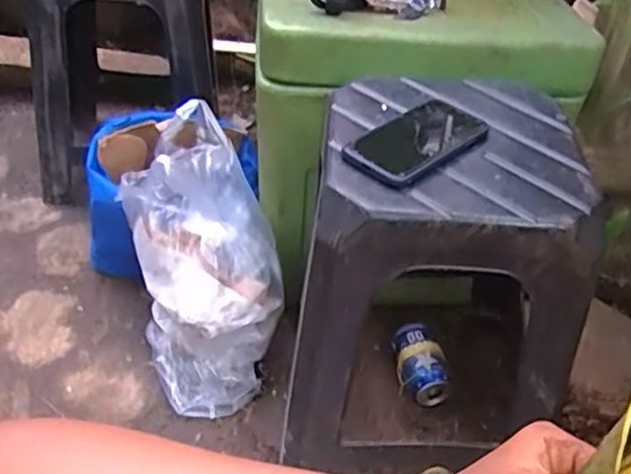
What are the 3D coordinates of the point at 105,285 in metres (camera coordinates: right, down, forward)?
(-0.347, 0.080, 1.061)

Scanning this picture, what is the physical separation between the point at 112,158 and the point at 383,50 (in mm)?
436

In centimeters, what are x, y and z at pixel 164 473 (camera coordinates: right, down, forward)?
(-7.4, 11.5, 31.0)

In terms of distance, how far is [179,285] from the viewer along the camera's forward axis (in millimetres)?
881

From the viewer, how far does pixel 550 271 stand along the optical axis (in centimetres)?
56.7

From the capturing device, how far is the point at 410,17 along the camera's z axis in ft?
2.70

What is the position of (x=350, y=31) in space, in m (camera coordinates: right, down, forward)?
(0.044, -0.255, 0.785)

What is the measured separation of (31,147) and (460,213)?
115.8 cm

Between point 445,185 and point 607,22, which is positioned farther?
point 607,22

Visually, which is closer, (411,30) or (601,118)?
(411,30)

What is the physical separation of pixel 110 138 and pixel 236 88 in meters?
0.73

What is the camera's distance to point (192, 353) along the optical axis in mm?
932

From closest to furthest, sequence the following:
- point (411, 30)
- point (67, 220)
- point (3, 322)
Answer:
point (411, 30) < point (3, 322) < point (67, 220)

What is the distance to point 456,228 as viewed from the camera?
0.54 metres

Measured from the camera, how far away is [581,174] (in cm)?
59.9

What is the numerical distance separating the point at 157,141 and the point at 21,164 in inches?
24.39

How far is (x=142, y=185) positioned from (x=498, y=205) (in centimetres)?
53.9

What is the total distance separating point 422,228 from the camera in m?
0.55

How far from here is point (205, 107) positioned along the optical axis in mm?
945

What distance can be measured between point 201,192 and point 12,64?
0.82 metres

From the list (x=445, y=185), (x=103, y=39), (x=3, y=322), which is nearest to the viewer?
(x=445, y=185)

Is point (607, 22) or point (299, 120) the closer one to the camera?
point (299, 120)

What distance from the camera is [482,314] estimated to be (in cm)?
102.0
